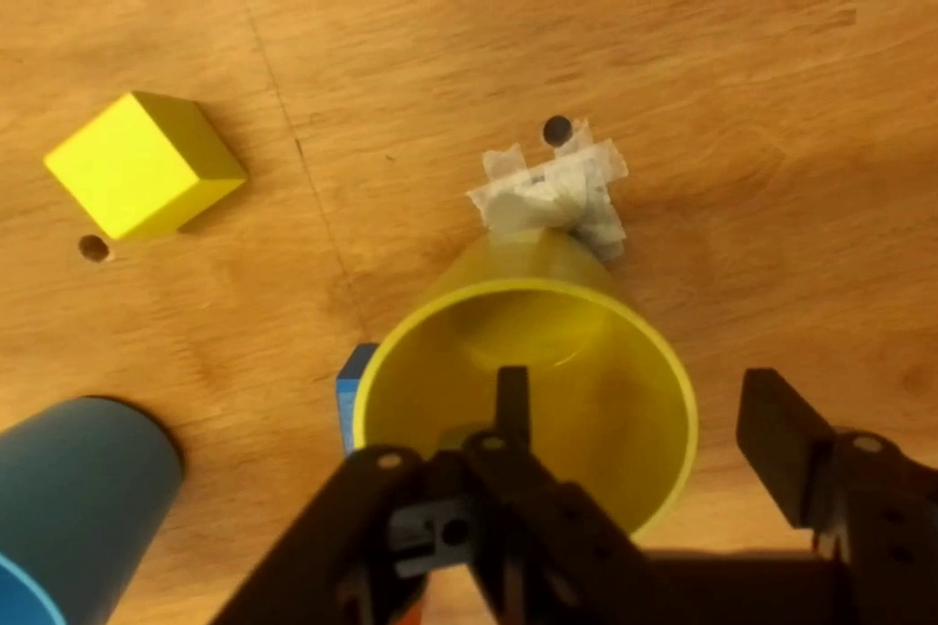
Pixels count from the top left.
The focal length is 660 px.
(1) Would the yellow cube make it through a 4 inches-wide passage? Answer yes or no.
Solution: Yes.
